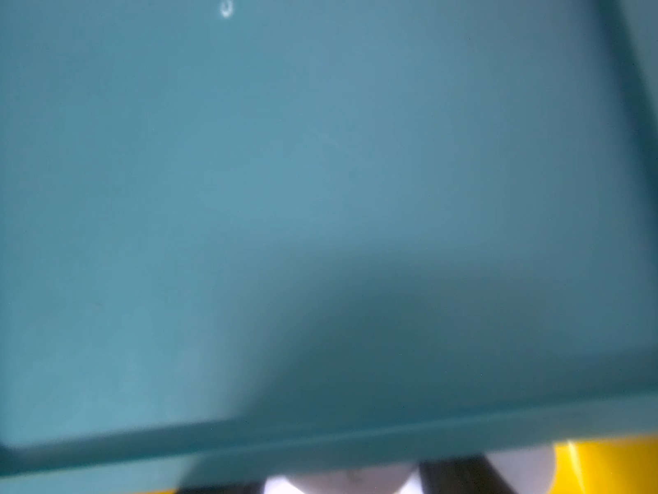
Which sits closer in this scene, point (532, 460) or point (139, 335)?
point (139, 335)

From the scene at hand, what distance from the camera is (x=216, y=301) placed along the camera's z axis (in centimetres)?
6.1

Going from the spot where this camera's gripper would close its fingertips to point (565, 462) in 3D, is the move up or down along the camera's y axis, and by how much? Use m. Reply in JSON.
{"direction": "down", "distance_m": 0.032}

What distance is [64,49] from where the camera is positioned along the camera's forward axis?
7.0 cm

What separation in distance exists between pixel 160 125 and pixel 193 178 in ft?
0.05

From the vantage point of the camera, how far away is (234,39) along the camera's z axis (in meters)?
0.06

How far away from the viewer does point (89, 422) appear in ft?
0.21

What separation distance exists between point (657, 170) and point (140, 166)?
0.10 m

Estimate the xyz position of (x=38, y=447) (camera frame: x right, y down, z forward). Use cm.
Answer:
(-6.6, 4.2, 6.7)

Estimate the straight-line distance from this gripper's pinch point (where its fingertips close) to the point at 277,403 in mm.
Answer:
45

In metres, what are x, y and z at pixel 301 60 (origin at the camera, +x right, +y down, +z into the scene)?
(-0.006, -0.038, 0.060)

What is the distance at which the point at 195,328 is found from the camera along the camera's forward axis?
0.06 meters

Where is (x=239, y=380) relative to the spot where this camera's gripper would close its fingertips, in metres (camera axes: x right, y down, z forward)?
(-0.024, -0.023, -0.036)

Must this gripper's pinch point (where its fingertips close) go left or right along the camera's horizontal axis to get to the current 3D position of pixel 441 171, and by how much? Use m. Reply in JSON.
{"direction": "right", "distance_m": 0.018}

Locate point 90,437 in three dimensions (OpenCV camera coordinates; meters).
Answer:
(-0.053, 0.039, 0.065)

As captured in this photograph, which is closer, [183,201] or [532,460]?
[183,201]

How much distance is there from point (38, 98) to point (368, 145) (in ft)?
0.27

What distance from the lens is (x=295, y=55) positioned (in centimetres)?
6.0

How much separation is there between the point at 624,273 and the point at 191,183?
0.289ft

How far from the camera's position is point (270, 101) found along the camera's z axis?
61 millimetres

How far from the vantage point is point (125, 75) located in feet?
0.22

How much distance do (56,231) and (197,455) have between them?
0.190ft

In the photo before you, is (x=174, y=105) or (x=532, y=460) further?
(x=532, y=460)

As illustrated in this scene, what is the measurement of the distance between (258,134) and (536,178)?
0.188 ft

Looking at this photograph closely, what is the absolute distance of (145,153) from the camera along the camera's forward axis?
2.56 inches
